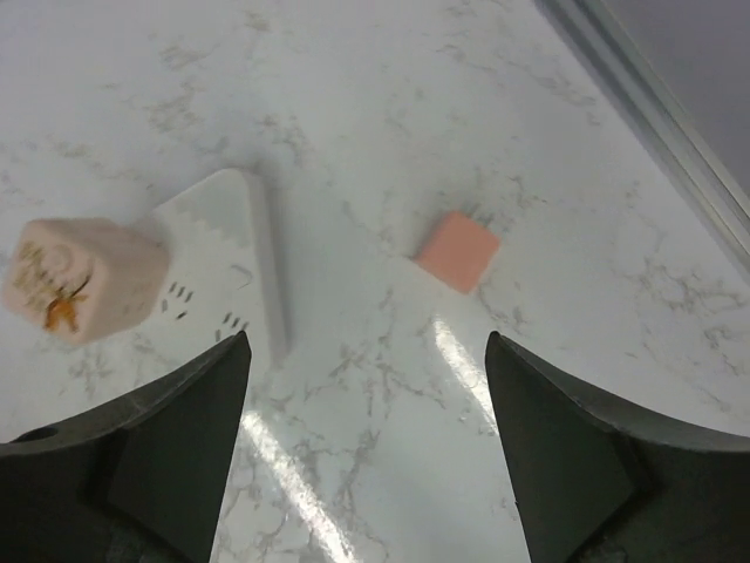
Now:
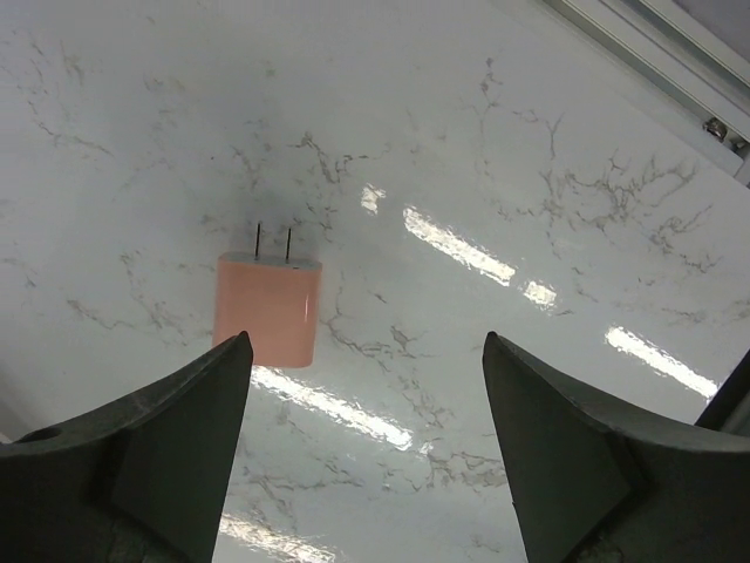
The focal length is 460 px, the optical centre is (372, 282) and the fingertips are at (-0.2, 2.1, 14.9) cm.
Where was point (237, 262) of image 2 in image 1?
[455, 214]
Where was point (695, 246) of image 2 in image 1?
[735, 353]
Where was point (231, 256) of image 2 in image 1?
[452, 212]
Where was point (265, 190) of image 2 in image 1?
[482, 193]
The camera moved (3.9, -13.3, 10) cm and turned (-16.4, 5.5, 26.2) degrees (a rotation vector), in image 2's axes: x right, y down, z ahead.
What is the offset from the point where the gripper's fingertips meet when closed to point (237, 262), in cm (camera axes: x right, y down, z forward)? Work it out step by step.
Match in image 1: (455, 214)
Lens distortion: small
Without the rotation = (455, 214) rotated by (16.4, -5.5, -26.2) degrees = (344, 52)
Disparity in y = 52 - 262 = -210 px
Pixels from centre = 52 - 282 = -230 px
Depth = (focal length * move down - pixels from centre * move ahead) / disparity = (460 * (-13.3) - (-230) * 10) / (-210) = (-6118 - (-2300)) / (-210) = -3818 / (-210) = 18.2 cm
Right of the camera = (x - centre x) * depth / focal length = (237 - 372) * 18.2 / 460 = -5.3 cm
Down from the camera = (y - centre y) * depth / focal length = (262 - 282) * 18.2 / 460 = -0.8 cm
From the fingertips = (right, down, depth) - fingertips = (-5.3, -0.8, 18.2) - (-0.2, 2.1, 14.9) = (-5.1, -2.9, 3.3) cm
Between the fingers? no
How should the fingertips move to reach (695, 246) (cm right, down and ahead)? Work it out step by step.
Match in image 1: (735, 353)
Lens distortion: small
Without the rotation = (735, 353) rotated by (16.4, -5.5, -26.2) degrees = (649, 70)
Disparity in y = 70 - 246 = -176 px
Pixels from centre = 70 - 282 = -212 px
Depth = (focal length * move down - pixels from centre * move ahead) / disparity = (460 * (-13.3) - (-212) * 10) / (-176) = (-6118 - (-2120)) / (-176) = -3998 / (-176) = 22.7 cm
Right of the camera ~ 16.2 cm
Down from the camera ~ -1.8 cm
From the fingertips = (right, down, depth) - fingertips = (16.2, -1.8, 22.7) - (-0.2, 2.1, 14.9) = (16.4, -3.9, 7.8) cm
Between the fingers? no
